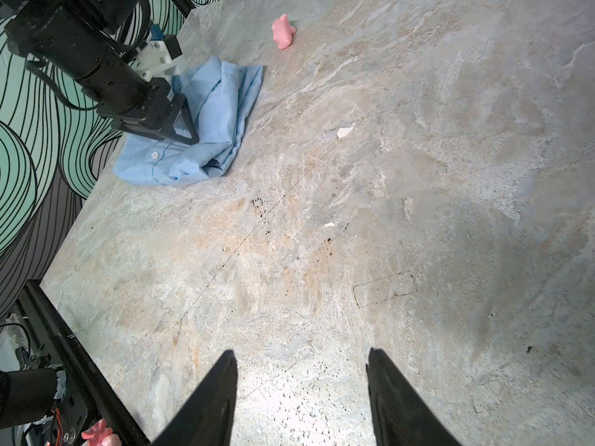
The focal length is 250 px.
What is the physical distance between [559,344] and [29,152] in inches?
32.84

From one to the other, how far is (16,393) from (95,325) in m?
0.099

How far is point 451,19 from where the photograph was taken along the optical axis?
0.286 meters

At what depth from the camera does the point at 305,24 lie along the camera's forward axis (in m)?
0.408

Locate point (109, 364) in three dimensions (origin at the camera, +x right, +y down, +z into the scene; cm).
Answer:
(-26.6, 18.9, 36.0)

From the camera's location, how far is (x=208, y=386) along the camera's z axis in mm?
72

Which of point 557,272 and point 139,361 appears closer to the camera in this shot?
point 557,272

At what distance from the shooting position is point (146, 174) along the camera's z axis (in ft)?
1.346

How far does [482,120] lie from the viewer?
0.773ft

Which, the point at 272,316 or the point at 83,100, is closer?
the point at 272,316

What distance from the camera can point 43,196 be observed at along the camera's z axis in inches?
21.63

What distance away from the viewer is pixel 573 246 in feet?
0.588

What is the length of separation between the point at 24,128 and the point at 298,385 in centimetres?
68.8

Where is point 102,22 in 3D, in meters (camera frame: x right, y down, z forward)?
(-0.221, -0.212, 0.282)

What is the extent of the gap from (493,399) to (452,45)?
32.0 centimetres

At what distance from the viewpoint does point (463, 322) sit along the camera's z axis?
7.65 inches

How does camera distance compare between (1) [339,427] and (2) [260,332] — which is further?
(2) [260,332]

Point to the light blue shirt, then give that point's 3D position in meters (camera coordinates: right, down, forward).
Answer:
(219, 115), at (-0.119, -0.155, 0.385)
